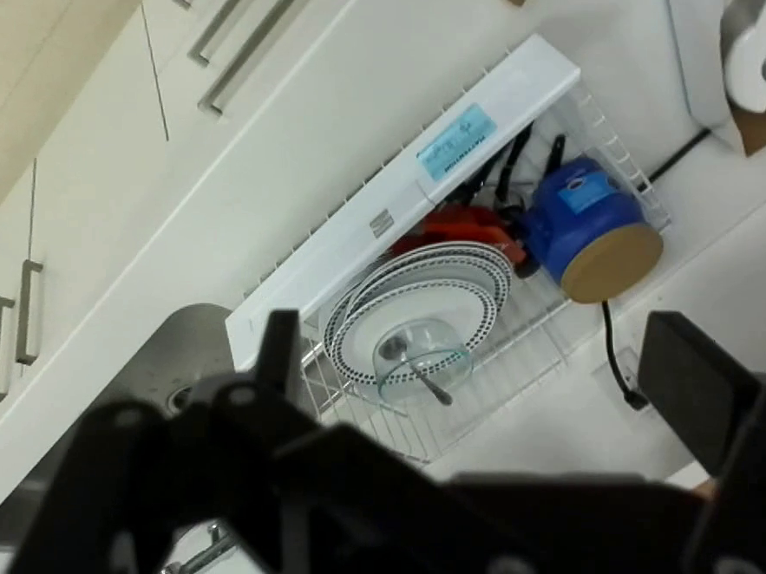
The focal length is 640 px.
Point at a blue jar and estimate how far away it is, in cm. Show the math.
Position in the image: (583, 213)
Endpoints: (540, 182), (636, 283)
Apparent size = √((636 − 540)² + (283 − 182)²) = 139 px
True size ≈ 20.3 cm
Distance = focal length × true size / apparent size = 640 × 20.3 / 139 = 93.5 cm
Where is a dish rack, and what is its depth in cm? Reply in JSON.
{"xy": [510, 359], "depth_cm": 110.7}
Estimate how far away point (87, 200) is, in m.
1.067
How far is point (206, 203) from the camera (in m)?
0.792
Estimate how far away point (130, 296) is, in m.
0.851
